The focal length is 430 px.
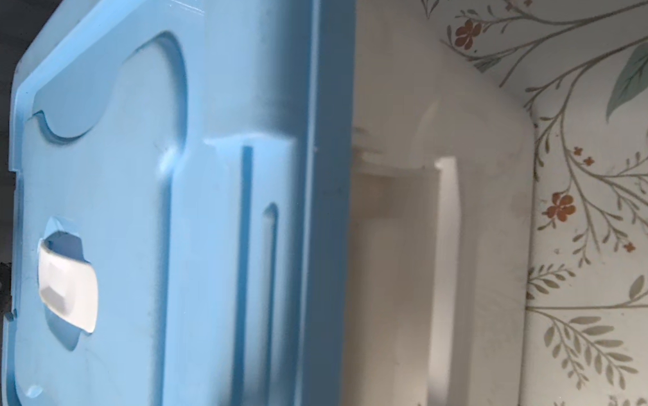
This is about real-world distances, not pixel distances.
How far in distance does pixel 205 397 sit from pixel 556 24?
0.222m

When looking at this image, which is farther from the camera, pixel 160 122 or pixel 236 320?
pixel 160 122

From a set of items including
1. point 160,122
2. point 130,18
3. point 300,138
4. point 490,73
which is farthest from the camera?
point 490,73

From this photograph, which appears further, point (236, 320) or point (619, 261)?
point (619, 261)

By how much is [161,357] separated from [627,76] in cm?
21.4

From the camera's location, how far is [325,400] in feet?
0.263

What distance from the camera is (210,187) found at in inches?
3.89

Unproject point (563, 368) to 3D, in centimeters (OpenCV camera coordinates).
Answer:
(11.5, 7.5, 20.3)

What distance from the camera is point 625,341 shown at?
18.5cm

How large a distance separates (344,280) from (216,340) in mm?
33

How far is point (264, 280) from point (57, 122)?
0.208 metres

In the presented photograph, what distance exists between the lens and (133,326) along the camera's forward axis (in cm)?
13.2

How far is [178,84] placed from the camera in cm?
11.3

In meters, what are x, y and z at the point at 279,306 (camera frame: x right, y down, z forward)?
(-0.008, 0.018, 0.078)

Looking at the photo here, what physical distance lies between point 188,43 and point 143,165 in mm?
36

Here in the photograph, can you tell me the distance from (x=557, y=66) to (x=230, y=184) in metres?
0.192

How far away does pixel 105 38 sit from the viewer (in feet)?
0.572

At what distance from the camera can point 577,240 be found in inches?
7.95

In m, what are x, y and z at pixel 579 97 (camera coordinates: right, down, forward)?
(0.121, -0.046, 0.205)

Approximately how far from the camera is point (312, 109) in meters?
0.079

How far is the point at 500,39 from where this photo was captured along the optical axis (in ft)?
0.775

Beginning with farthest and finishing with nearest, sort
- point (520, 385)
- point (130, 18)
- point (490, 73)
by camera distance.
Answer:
1. point (490, 73)
2. point (520, 385)
3. point (130, 18)

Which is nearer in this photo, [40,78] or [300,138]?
[300,138]
